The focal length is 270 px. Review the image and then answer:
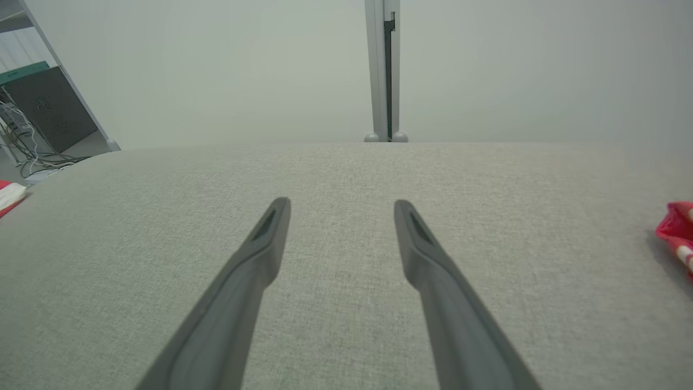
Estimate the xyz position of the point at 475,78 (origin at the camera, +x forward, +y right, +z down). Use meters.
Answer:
(0.556, 0.278, -0.245)

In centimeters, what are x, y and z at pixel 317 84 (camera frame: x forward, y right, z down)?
(64.1, -6.5, -26.5)

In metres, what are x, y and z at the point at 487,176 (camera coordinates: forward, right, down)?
(0.277, 0.150, -0.019)

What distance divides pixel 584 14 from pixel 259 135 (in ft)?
2.52

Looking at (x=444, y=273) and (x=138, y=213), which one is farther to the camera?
(x=138, y=213)

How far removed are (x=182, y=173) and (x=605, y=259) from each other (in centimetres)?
46.5

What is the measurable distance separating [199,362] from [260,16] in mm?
697

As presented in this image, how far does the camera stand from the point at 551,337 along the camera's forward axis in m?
0.15

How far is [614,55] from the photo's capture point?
0.46 metres

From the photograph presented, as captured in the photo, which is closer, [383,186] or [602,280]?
[602,280]

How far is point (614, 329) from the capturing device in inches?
5.72

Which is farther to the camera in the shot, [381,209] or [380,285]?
[381,209]

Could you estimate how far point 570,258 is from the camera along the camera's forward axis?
18.6 centimetres

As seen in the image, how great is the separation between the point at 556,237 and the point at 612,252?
36mm

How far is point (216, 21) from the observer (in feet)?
2.00

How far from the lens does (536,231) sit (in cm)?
20.8

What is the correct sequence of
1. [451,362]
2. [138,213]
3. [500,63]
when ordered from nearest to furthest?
[451,362] → [138,213] → [500,63]

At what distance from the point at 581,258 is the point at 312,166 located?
27.3 cm

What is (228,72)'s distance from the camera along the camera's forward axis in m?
0.68

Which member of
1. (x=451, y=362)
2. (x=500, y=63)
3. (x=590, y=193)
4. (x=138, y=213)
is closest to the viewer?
(x=451, y=362)

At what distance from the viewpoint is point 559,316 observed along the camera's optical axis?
155 mm

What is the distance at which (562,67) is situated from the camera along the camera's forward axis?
0.50 metres

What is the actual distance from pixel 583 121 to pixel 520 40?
225 mm
